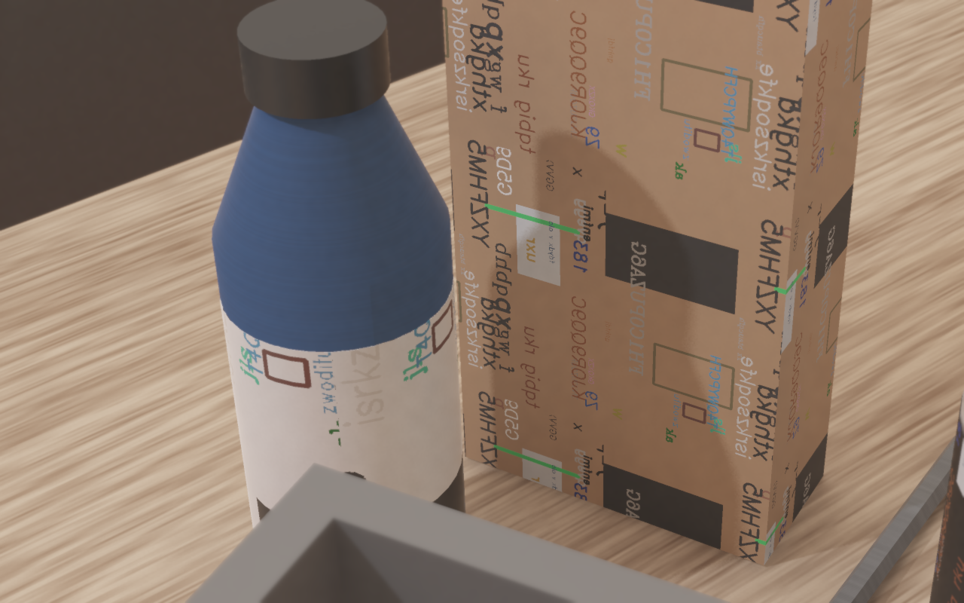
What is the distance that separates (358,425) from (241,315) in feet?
0.11

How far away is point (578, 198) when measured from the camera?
0.41m

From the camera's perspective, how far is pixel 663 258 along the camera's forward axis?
404 mm

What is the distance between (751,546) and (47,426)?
201mm

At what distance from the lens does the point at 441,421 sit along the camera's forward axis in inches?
15.37

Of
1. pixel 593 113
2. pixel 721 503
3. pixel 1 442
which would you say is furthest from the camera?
pixel 1 442

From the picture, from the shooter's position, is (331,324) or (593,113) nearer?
(331,324)

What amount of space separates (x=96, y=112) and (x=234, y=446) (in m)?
0.27

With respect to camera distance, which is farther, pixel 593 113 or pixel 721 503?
pixel 721 503

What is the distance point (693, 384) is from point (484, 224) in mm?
64

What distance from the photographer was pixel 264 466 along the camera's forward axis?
39.1 centimetres

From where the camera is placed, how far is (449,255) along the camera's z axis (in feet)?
1.23

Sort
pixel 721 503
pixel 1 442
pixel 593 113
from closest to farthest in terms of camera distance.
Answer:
pixel 593 113 < pixel 721 503 < pixel 1 442

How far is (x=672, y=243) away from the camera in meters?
0.40

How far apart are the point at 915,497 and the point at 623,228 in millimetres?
111

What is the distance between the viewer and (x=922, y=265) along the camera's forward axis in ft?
1.79

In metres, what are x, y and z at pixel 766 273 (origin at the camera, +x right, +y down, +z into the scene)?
(0.064, -0.006, 0.390)

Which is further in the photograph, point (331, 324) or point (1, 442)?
point (1, 442)

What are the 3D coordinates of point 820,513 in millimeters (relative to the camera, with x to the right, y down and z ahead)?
(88, 55, 454)

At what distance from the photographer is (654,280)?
0.41m

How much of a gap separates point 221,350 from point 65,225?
9.5 cm

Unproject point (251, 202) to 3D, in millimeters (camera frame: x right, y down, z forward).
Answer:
(-47, -20, 357)

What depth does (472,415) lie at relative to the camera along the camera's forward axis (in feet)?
1.53
